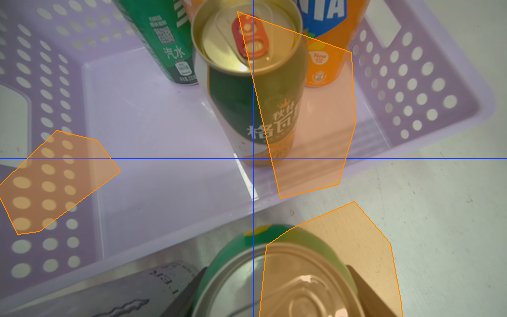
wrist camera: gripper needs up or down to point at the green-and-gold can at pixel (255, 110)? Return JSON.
{"estimate": "up"}
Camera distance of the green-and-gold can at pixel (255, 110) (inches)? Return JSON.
{"estimate_in": 3.8}
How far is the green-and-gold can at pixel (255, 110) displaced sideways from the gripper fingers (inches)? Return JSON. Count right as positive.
{"right_in": -0.3}
